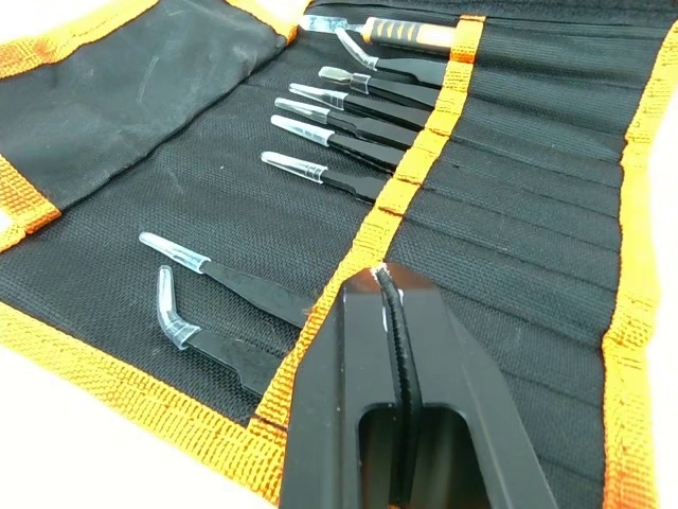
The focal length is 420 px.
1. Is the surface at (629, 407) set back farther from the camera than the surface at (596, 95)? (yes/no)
No
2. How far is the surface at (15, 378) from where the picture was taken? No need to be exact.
Around 10 centimetres
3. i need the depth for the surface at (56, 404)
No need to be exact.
Around 9 centimetres
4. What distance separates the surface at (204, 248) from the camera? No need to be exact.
Around 12 centimetres
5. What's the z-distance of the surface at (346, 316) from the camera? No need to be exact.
Around 7 centimetres
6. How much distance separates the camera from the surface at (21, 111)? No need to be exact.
Around 13 centimetres
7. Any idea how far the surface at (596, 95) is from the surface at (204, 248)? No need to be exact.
Around 15 centimetres
